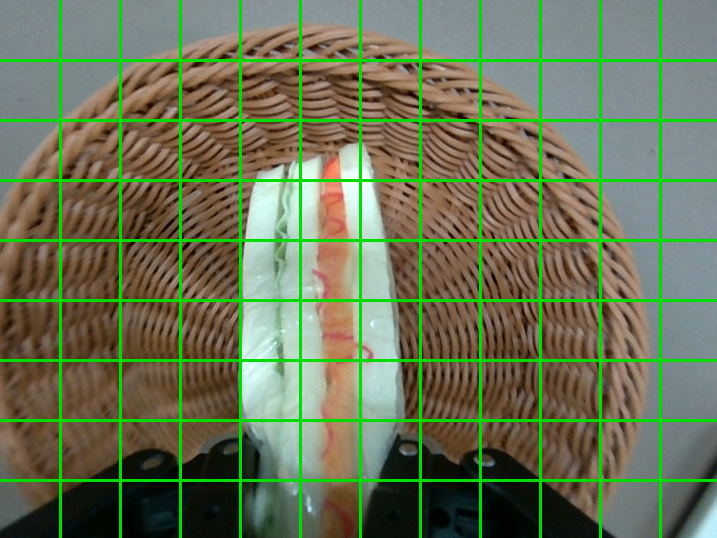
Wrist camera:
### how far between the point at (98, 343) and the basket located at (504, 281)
About 21.3 cm.

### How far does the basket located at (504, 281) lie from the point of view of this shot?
About 21.9 cm.

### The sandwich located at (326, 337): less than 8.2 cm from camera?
No.

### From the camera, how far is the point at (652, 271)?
About 23.6 cm.

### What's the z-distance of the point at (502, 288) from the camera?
About 22.0 cm.

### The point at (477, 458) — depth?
About 11.0 cm.

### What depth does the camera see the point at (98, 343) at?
About 22.7 cm.

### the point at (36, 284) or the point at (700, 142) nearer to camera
The point at (36, 284).

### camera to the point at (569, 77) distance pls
About 21.7 cm.

